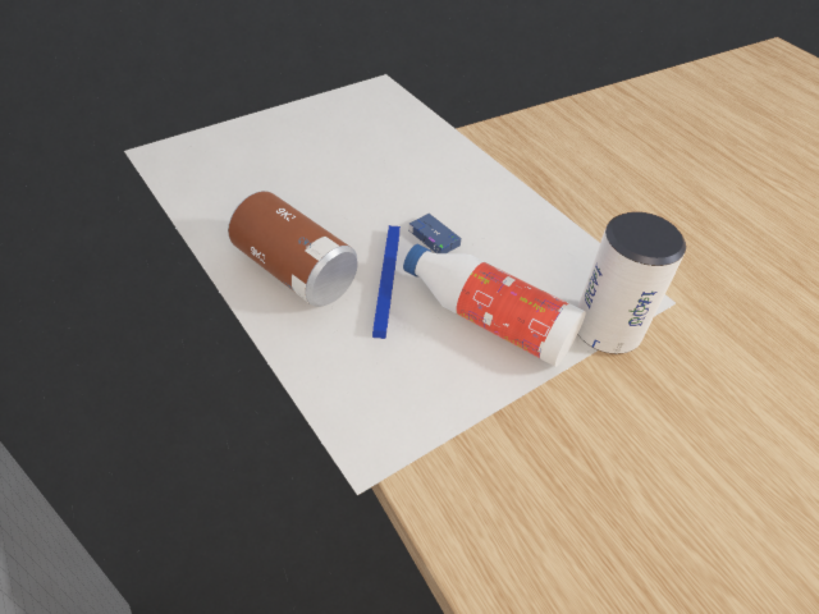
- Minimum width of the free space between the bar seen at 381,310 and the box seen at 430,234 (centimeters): 1 centimetre
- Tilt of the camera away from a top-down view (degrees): 43 degrees
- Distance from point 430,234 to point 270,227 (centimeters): 17 centimetres
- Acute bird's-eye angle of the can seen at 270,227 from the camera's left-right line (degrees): 42 degrees
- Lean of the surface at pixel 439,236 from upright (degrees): 89 degrees
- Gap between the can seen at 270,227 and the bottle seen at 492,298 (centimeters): 4 centimetres
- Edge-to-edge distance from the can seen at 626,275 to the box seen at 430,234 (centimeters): 14 centimetres
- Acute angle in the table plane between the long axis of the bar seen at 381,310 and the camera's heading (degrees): 1 degree
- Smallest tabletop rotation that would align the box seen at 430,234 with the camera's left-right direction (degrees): 50 degrees
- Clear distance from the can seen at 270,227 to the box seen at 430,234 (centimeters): 9 centimetres
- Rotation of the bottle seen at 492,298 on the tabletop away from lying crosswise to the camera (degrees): 35 degrees
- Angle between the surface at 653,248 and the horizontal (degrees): 0 degrees
